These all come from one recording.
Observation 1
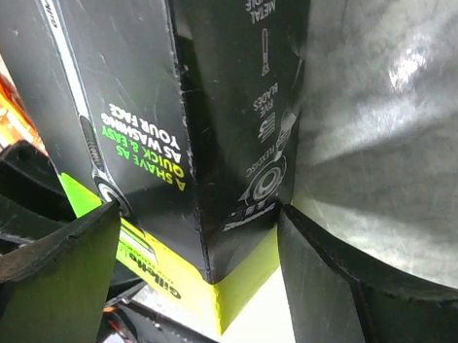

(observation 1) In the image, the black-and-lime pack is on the left.
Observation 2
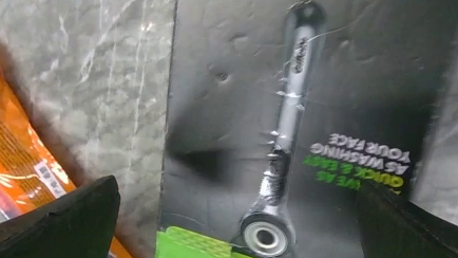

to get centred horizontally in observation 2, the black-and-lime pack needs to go left.
